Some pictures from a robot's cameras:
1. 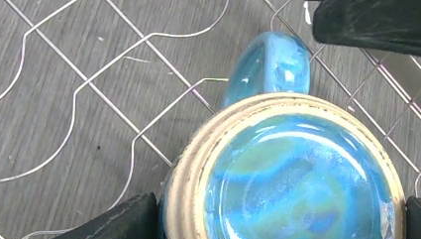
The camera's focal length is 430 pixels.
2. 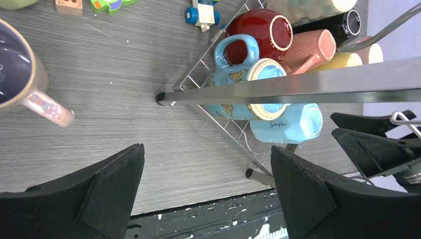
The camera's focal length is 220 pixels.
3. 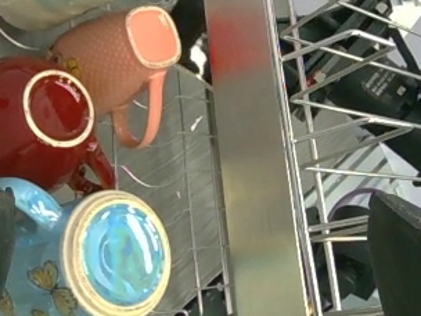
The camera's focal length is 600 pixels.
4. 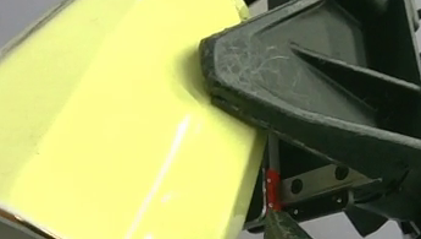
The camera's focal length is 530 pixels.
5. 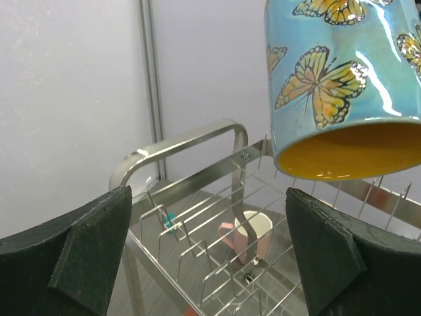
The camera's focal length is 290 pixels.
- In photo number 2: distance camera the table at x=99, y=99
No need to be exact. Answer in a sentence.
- Along the camera's viewing axis, the table at x=99, y=99 is 328 mm out.
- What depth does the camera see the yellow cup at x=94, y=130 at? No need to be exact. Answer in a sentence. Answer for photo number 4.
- The z-distance from the camera to the yellow cup at x=94, y=130 is 100 mm.
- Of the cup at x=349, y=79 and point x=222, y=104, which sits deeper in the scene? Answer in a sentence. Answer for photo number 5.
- Of the cup at x=349, y=79 and point x=222, y=104, the one with the larger depth is point x=222, y=104.
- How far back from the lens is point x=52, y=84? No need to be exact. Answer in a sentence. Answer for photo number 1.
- The photo places point x=52, y=84 at a depth of 286 mm.
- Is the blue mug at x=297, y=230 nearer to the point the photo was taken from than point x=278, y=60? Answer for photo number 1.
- Yes
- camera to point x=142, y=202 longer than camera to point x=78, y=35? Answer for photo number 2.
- Yes
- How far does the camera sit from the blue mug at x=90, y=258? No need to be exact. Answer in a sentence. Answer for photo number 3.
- The distance between the lens and the blue mug at x=90, y=258 is 363 mm.
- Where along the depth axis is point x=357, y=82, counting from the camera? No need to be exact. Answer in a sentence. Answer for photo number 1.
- Point x=357, y=82 lies at roughly 352 mm from the camera.
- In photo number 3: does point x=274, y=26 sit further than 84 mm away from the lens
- Yes
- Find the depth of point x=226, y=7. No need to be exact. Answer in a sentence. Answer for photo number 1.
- Point x=226, y=7 is at a depth of 335 mm.
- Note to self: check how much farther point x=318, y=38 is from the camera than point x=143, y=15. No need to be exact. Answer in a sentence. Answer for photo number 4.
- The depth of point x=318, y=38 exceeds that of point x=143, y=15 by 29 mm.
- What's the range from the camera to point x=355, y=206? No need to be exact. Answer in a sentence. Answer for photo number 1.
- Measured from the camera, point x=355, y=206 is 133 mm away.
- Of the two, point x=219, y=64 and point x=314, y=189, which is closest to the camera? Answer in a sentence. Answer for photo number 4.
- Checking point x=219, y=64 against point x=314, y=189, the one with less depth is point x=219, y=64.
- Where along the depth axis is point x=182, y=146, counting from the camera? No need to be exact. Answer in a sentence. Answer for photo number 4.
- Point x=182, y=146 has a depth from the camera of 110 mm.
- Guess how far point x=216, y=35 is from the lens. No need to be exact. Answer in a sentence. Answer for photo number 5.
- In camera coordinates, point x=216, y=35 has a depth of 700 mm.
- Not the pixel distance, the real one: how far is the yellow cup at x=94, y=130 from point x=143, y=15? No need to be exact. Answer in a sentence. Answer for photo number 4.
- Between the yellow cup at x=94, y=130 and point x=143, y=15, the distance is 38 mm.
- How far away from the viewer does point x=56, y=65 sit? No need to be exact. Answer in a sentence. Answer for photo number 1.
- The distance from the camera to point x=56, y=65 is 290 mm.
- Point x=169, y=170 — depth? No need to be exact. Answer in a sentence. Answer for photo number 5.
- The photo places point x=169, y=170 at a depth of 989 mm.
